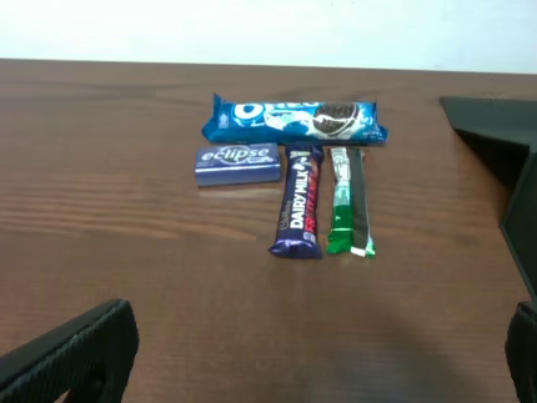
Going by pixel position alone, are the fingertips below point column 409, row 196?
Yes.
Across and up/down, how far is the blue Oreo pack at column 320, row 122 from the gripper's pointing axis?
Right 0.1 centimetres; down 5.7 centimetres.
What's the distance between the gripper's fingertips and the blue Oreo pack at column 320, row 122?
About 32.7 centimetres.
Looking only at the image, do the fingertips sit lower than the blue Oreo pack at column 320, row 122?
Yes.
